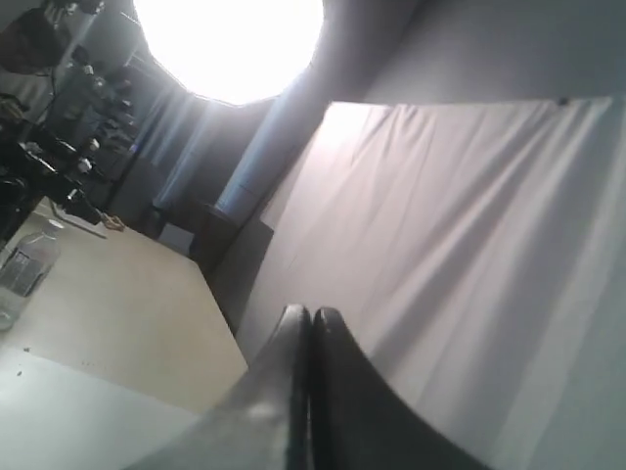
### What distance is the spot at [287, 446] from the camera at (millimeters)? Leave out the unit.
63

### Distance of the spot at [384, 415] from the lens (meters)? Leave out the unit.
0.073

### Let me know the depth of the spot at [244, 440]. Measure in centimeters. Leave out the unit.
6.4

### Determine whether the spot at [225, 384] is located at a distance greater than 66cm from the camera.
yes

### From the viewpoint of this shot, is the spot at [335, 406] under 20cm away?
yes

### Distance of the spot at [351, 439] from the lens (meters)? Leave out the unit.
0.065

